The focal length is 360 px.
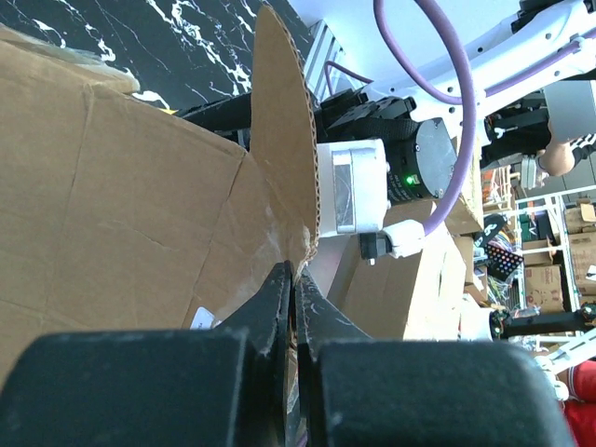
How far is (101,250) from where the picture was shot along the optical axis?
0.576ft

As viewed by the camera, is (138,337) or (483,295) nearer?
(138,337)

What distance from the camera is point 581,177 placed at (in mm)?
3597

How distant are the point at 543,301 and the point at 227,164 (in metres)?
3.872

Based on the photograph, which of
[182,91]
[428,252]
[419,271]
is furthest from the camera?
[428,252]

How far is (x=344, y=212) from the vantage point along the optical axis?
0.180 metres

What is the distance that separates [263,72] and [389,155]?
0.144 metres

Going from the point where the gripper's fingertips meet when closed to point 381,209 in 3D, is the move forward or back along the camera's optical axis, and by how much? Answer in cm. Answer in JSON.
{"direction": "forward", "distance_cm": 3.1}

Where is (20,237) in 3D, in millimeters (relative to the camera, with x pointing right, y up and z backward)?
(-136, -5, -176)

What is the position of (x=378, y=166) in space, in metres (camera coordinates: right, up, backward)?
(0.038, 0.029, -0.176)

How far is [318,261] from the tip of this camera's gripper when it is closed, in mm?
456

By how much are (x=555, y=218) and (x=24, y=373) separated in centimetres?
420.4

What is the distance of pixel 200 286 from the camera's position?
174 millimetres

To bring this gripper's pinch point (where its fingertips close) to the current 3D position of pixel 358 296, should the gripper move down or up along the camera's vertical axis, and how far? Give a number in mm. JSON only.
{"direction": "down", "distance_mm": 80}

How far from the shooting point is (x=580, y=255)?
3247 mm

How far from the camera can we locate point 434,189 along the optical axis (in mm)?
245

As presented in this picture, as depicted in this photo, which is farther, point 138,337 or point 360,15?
point 360,15

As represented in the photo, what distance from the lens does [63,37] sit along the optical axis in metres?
0.360

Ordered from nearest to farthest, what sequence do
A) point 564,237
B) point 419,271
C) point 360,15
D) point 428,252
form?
point 419,271
point 428,252
point 360,15
point 564,237

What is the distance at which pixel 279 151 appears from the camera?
0.458 ft

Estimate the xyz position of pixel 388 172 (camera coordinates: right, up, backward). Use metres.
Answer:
(0.062, 0.037, -0.251)

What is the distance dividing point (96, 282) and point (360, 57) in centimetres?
79.9

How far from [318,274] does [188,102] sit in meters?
0.323

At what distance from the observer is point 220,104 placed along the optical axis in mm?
214

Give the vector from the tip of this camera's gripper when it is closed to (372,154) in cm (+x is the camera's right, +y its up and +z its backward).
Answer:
(3.7, 5.5, -2.6)

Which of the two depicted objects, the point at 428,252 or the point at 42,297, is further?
the point at 428,252

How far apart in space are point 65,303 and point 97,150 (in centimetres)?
8.0
